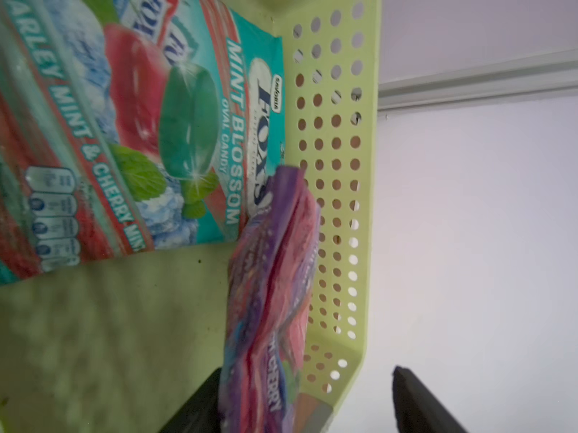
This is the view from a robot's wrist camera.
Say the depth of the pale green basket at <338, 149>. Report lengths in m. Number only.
0.178

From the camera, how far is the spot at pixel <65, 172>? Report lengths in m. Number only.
0.091

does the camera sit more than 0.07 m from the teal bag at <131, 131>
yes

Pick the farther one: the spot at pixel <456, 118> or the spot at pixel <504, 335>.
spot at pixel <456, 118>

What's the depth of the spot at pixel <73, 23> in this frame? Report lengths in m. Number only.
0.086

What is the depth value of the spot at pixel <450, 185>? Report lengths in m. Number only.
0.311

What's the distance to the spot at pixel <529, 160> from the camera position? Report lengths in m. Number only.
0.265

